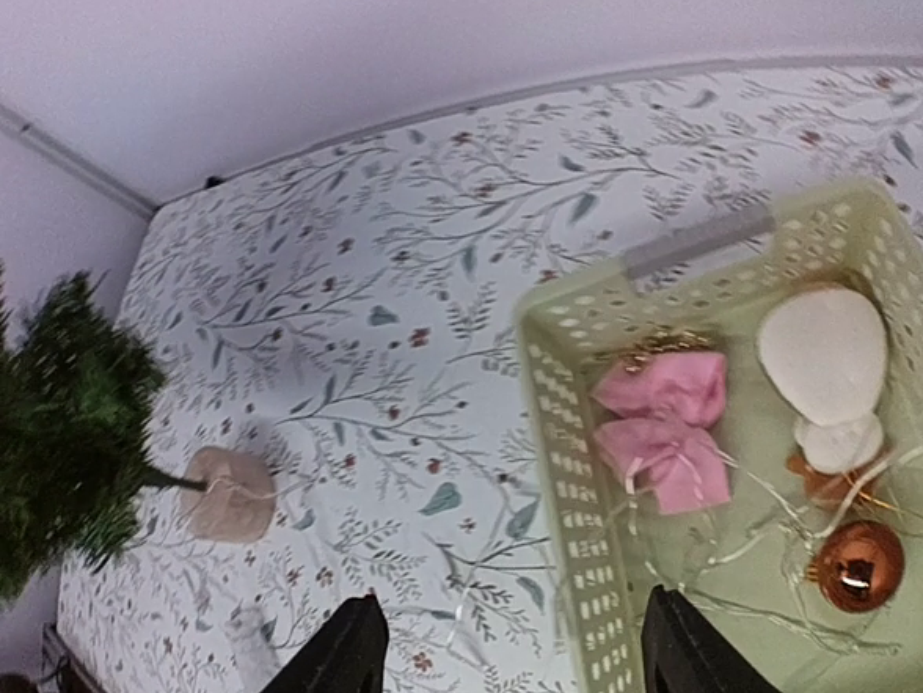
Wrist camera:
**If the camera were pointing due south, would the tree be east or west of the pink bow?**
East.

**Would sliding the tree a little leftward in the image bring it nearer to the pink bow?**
No.

